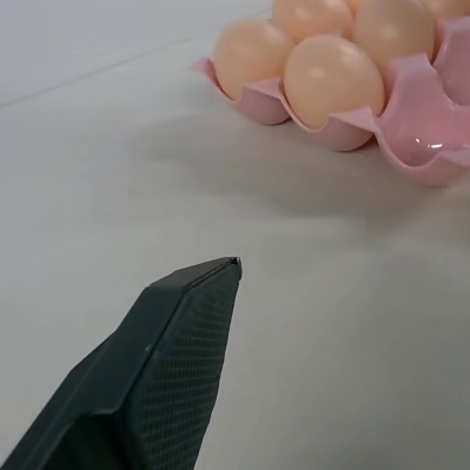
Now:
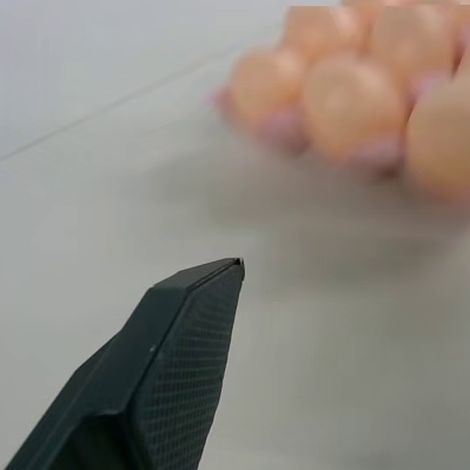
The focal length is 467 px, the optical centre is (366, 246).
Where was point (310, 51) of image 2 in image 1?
[296, 27]
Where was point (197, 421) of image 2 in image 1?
on the gripper
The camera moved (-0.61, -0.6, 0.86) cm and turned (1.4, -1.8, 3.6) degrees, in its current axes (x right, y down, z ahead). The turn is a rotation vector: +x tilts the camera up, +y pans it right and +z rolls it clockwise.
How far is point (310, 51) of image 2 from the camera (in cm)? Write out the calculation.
Match in image 1: (296, 27)
Lens distortion: small
With the camera's turn undone = (296, 27) rotated by (-1.4, 1.8, -3.6) degrees = (299, 46)
Disparity in x = 299 - 310 = -11 px
Pixels from centre = 299 - 366 = -67 px
Depth = (focal length · move right - pixels from centre · move ahead) / disparity = (467 · (-0.61) - (-67) · 0.86) / (-11) = (-284.87 - (-57.62)) / (-11) = -227.25 / (-11) = 20.7 cm
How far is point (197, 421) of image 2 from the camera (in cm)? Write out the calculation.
Match in image 1: it moves with the camera, so can't triangulate
Estimated depth ≈ 7.4 cm
